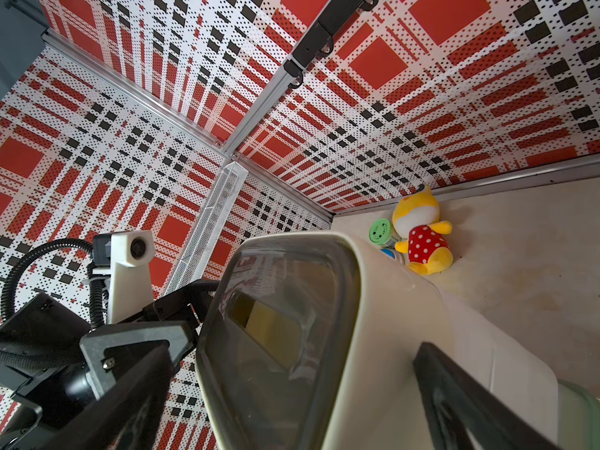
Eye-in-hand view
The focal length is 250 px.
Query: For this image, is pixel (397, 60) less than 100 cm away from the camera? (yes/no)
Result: Yes.
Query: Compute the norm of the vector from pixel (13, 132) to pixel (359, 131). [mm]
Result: 798 mm.
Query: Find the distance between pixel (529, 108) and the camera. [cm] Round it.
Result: 43 cm.
